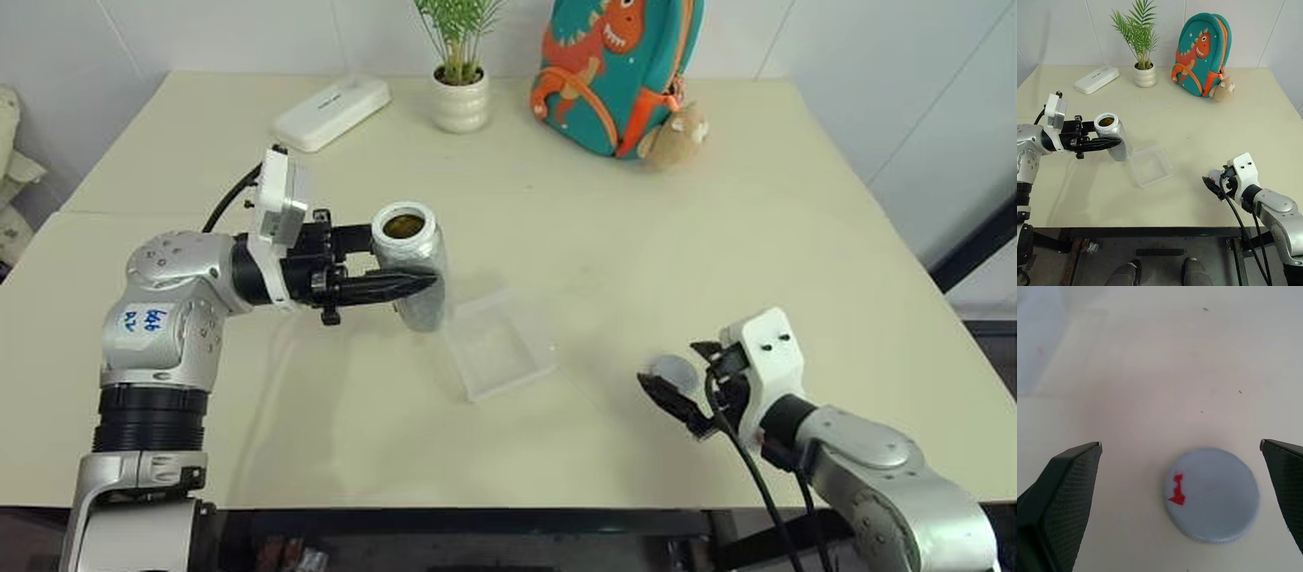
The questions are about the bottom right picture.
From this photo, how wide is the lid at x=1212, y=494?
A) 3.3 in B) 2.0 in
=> B)
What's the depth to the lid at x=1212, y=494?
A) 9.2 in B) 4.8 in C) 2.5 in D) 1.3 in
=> B)
